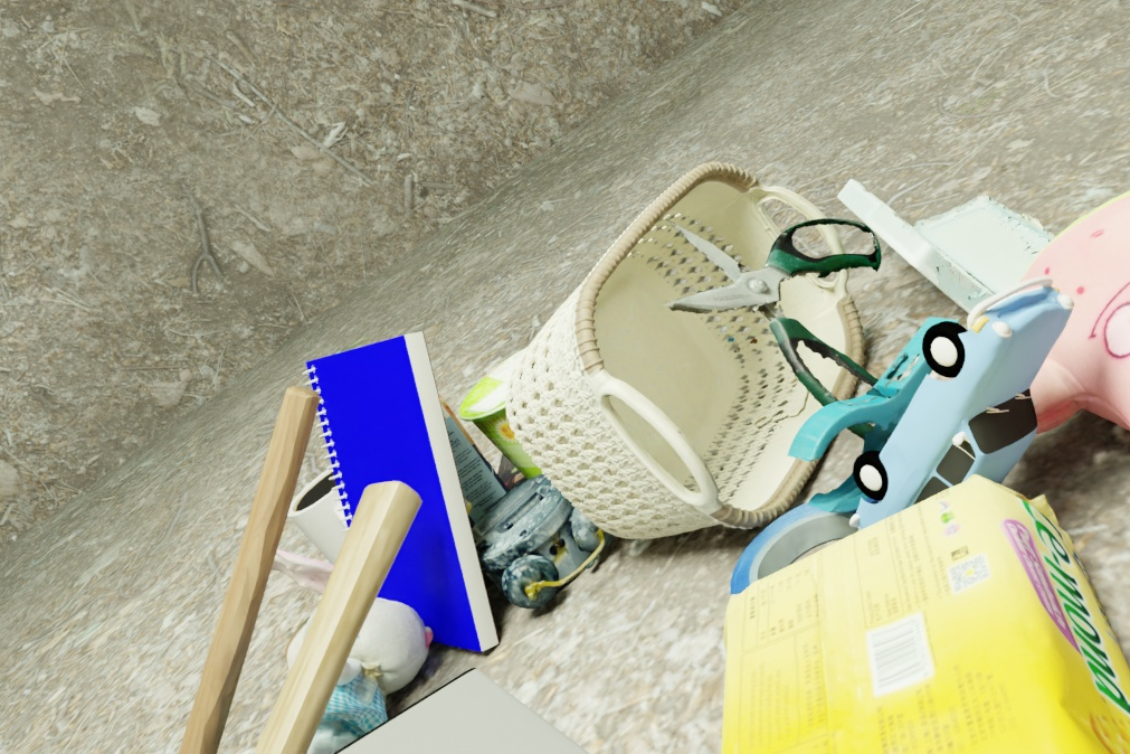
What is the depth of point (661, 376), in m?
0.588
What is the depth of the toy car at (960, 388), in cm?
46.2
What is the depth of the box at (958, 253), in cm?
72.4
